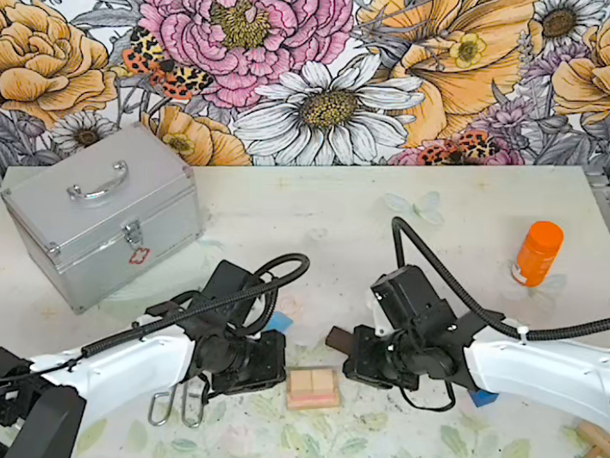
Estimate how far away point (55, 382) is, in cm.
50.1
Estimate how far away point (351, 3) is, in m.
1.01
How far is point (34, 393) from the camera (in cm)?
50.9
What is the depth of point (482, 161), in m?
1.27
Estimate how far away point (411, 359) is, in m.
0.77
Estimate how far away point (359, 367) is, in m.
0.82
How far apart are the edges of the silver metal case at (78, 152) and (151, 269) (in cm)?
21.5
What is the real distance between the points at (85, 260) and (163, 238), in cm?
12.0
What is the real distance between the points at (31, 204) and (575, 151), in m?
0.99
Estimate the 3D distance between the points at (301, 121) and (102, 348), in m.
0.71
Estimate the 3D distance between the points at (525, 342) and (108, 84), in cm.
81.1
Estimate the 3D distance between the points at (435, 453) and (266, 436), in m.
0.23
